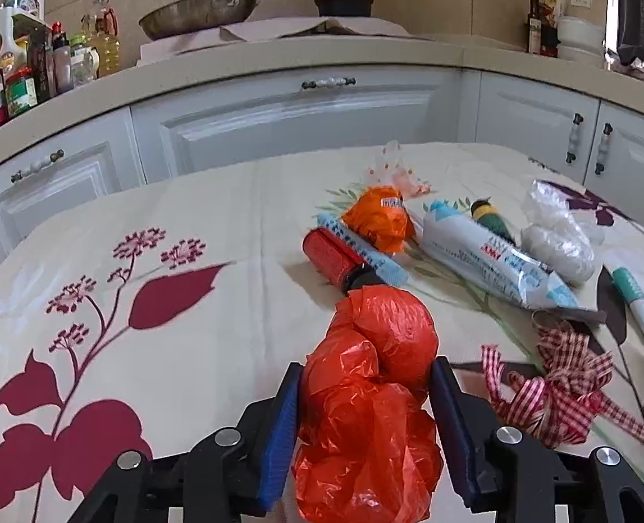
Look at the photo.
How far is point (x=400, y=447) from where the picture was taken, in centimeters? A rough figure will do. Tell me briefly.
From where the picture was taken, point (x=400, y=447) is about 7 cm away.

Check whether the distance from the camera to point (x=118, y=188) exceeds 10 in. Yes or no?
yes

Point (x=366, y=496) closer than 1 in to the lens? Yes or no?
no

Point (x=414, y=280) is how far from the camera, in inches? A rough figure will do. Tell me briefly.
Relative to the camera, point (x=414, y=280) sits at a depth of 8 in.

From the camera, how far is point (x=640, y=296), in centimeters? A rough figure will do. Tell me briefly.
From where the picture was taken, point (x=640, y=296) is about 16 cm away.

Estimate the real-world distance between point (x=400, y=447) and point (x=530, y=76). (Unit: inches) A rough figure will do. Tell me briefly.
distance from point (x=400, y=447) to point (x=530, y=76) is roughly 33 in

